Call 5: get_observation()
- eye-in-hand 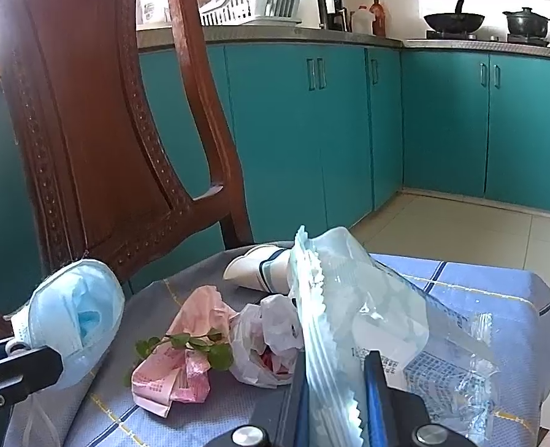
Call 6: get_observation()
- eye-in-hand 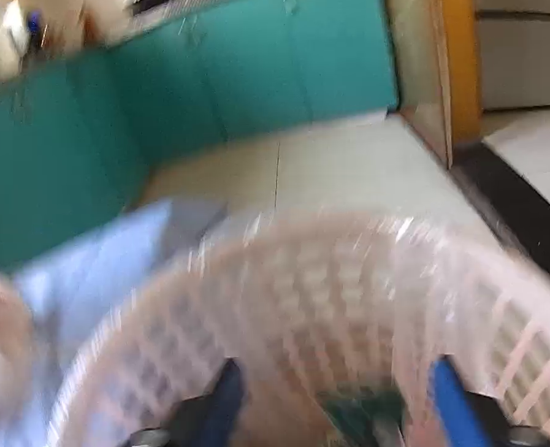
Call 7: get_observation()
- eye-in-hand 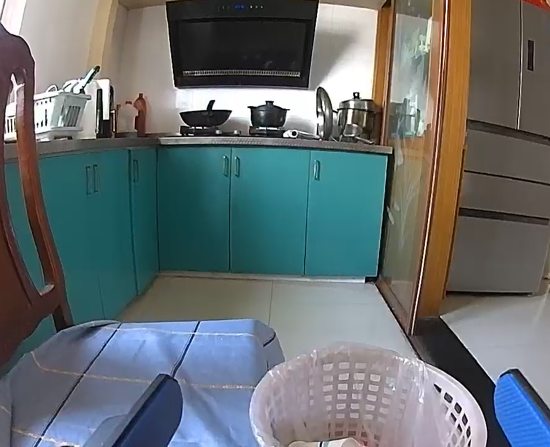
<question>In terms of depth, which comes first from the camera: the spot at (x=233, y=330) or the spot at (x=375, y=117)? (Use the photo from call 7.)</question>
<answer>the spot at (x=233, y=330)</answer>
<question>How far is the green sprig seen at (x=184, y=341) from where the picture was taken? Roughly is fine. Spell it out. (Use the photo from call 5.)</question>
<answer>two hundred eighty-four millimetres</answer>
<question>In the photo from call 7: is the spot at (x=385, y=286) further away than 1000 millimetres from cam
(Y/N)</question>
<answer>Y</answer>
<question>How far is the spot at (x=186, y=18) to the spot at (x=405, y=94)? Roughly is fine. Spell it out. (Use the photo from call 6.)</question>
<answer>one thousand sixty-eight millimetres</answer>
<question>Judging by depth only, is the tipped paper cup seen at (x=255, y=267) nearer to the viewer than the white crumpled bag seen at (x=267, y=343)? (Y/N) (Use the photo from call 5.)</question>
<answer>N</answer>
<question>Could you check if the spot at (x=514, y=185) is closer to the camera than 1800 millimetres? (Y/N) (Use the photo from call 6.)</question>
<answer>Y</answer>
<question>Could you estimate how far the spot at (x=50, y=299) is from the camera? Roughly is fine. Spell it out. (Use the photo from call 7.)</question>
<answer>six hundred sixteen millimetres</answer>
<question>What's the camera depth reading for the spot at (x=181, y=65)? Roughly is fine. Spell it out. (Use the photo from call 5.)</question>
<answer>four hundred eighty-three millimetres</answer>
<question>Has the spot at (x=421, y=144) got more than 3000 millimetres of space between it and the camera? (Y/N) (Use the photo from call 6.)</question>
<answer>N</answer>
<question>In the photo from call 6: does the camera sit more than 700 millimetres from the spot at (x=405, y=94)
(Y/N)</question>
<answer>Y</answer>
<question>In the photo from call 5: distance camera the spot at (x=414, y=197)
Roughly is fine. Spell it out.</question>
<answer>one thousand eight hundred nine millimetres</answer>
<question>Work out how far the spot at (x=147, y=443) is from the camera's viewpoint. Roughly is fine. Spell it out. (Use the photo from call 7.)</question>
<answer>eighty-eight millimetres</answer>
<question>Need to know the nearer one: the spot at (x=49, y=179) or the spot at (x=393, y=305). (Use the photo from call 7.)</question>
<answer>the spot at (x=49, y=179)</answer>
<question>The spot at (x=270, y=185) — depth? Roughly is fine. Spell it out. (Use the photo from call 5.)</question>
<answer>one thousand sixty-seven millimetres</answer>
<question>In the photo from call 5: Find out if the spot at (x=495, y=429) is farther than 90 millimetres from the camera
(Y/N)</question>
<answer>Y</answer>
